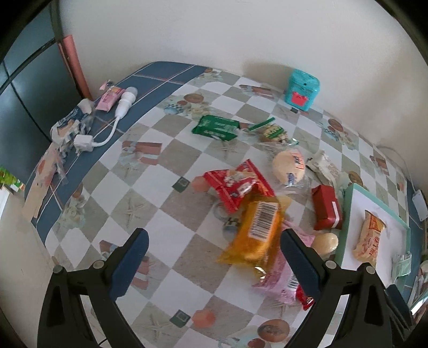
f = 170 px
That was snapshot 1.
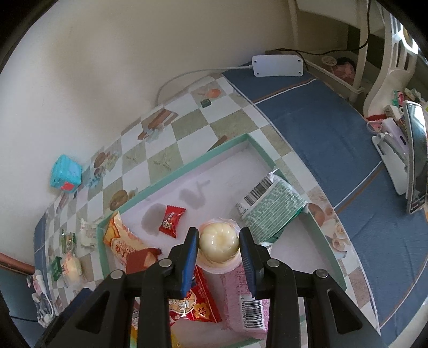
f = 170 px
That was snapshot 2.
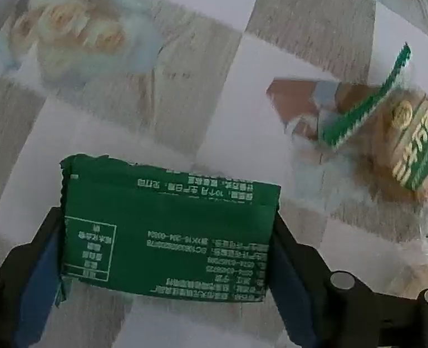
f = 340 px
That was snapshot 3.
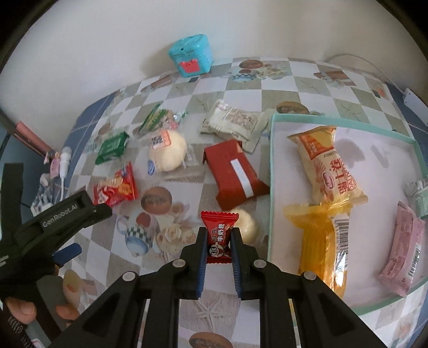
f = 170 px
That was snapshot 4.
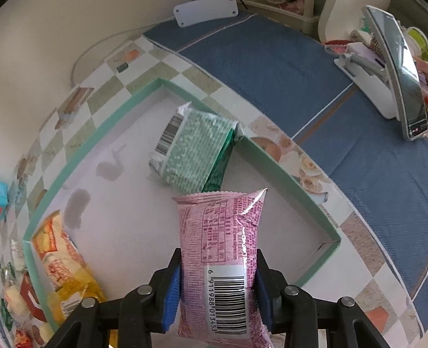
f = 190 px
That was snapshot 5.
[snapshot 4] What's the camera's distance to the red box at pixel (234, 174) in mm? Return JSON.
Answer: {"value_mm": 171}
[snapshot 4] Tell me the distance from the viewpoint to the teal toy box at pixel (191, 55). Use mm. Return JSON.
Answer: {"value_mm": 257}
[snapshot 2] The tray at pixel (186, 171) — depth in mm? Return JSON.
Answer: {"value_mm": 229}
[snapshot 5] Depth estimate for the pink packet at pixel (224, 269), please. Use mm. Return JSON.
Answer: {"value_mm": 85}
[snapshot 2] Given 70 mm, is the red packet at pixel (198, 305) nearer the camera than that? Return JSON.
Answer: {"value": false}
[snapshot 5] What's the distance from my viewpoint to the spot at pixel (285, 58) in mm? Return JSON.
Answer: {"value_mm": 214}
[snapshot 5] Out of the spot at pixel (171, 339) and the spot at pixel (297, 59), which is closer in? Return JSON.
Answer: {"value": "spot at pixel (171, 339)"}
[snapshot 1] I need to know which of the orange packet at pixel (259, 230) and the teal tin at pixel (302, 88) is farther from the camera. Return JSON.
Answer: {"value": "teal tin"}
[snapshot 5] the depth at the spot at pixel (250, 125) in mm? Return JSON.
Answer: {"value_mm": 182}
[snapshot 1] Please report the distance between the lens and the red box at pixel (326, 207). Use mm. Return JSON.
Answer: {"value_mm": 210}
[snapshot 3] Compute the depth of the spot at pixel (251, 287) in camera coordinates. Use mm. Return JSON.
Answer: {"value_mm": 102}
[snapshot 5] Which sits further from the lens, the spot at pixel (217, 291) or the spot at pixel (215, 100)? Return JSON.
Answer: {"value": "spot at pixel (215, 100)"}
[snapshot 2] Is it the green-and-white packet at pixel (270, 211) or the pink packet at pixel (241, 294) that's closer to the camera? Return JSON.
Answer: {"value": "pink packet"}
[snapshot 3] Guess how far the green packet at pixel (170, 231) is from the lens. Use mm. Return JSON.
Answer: {"value_mm": 101}
